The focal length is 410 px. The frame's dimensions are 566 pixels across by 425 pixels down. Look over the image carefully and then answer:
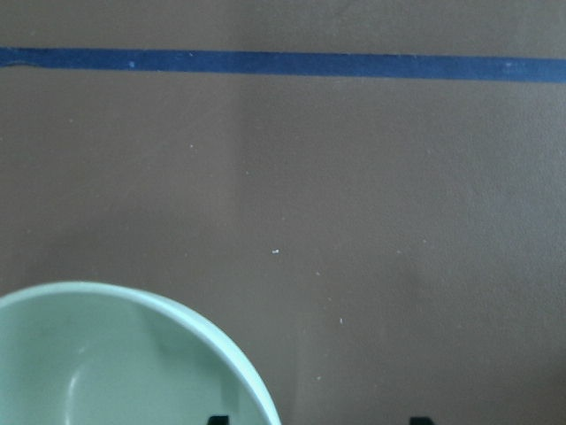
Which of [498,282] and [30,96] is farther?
[30,96]

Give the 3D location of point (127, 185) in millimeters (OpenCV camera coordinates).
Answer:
(-70, -12, 184)

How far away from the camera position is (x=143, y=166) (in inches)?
7.23

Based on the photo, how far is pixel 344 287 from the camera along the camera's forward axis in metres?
0.171

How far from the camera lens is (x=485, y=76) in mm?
169

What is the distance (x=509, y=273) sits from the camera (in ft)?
0.539

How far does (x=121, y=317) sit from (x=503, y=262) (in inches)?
6.14

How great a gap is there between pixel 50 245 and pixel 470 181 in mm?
186

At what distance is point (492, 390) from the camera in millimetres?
163

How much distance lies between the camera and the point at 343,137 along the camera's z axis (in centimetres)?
17.5

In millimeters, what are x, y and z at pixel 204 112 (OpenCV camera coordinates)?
(-35, -44, 182)

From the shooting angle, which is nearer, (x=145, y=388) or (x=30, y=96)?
(x=145, y=388)

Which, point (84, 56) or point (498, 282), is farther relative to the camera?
point (84, 56)

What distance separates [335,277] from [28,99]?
164mm

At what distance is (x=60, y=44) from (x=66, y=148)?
0.162 feet

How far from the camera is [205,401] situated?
0.168 meters

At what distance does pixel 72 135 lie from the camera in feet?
0.618

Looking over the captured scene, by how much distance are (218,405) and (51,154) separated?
0.135 meters

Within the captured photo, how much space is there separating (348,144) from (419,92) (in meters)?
0.037

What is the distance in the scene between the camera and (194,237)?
17.9cm

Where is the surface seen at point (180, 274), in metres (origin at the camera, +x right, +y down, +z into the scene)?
(-0.045, 0.028, 0.179)
